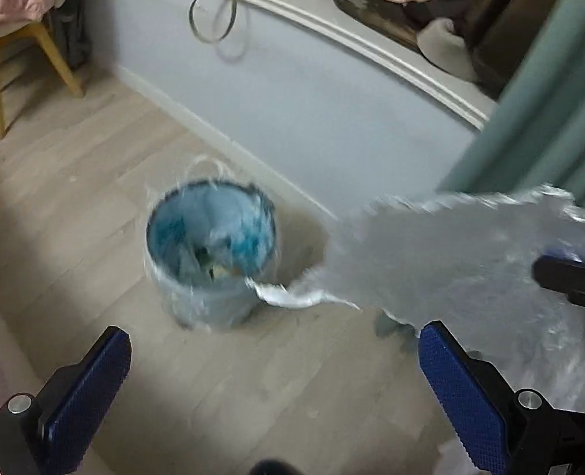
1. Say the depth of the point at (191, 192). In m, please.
Somewhere near 0.688 metres.
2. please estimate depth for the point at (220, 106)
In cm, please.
Somewhere near 100.4 centimetres.
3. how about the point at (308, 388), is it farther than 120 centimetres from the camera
no
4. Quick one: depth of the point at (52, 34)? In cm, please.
It's roughly 105.6 centimetres from the lens.
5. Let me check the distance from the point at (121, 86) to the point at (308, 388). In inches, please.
Around 51.4 inches, point to point.
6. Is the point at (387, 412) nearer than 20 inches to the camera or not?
no
